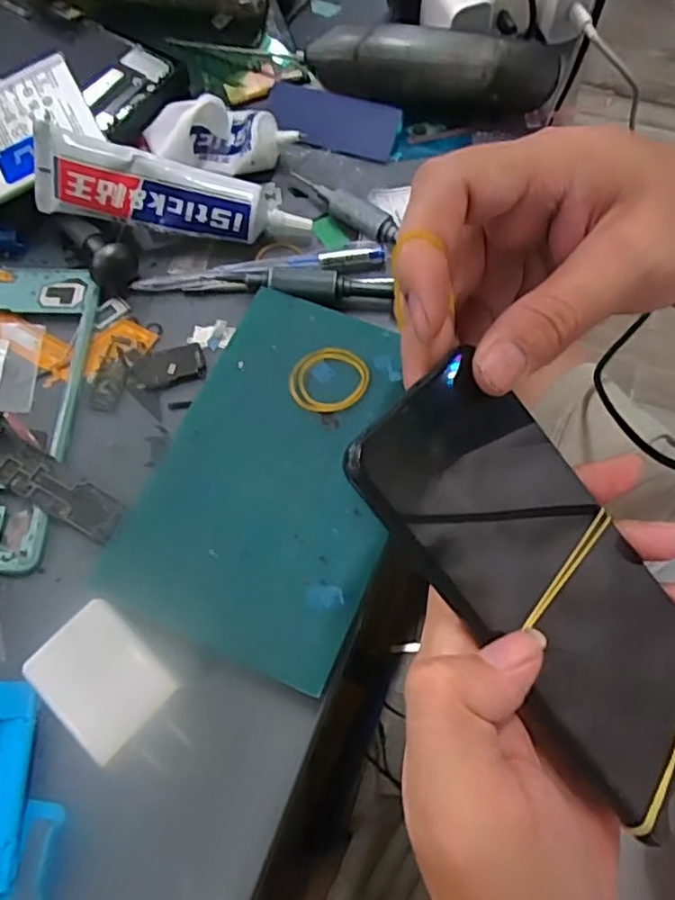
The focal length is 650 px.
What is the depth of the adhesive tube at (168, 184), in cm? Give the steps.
Edge pixels: (33, 151), (311, 233)
Physical span: about 15.1 cm
Apparent span = sqrt((311 - 33)^2 + (233 - 151)^2) = 290 px
Distance = focal length * physical span / apparent span = 650 * 15.1 / 290 = 33.8 cm
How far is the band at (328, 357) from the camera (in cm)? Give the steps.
Edge pixels: (288, 380), (370, 380)
Physical span: about 3.8 cm
Apparent span = 370 - 288 = 82 px
Distance = focal length * physical span / apparent span = 650 * 3.8 / 82 = 30.1 cm
